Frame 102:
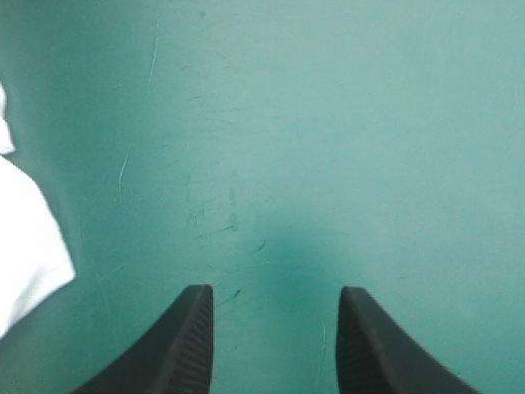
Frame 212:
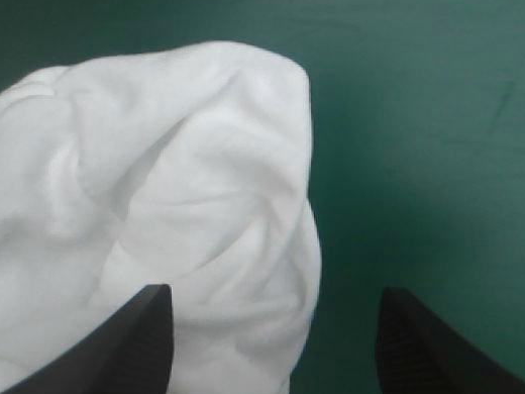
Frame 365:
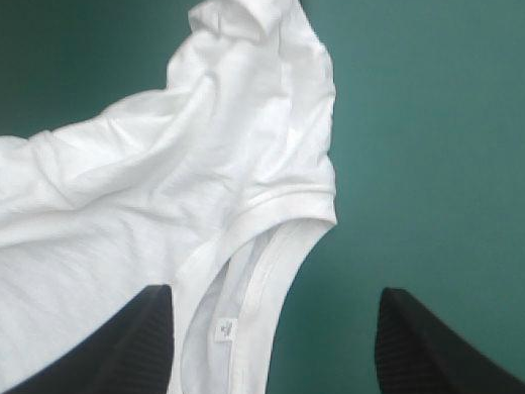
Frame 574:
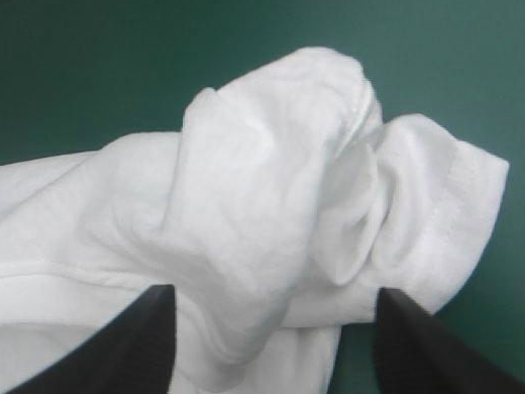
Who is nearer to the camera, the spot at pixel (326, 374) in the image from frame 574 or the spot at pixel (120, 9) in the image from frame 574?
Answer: The spot at pixel (326, 374) in the image from frame 574.
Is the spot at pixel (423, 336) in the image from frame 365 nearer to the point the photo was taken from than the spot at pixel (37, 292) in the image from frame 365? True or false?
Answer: True.
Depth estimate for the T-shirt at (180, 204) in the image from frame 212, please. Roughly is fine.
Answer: Roughly 5 in.
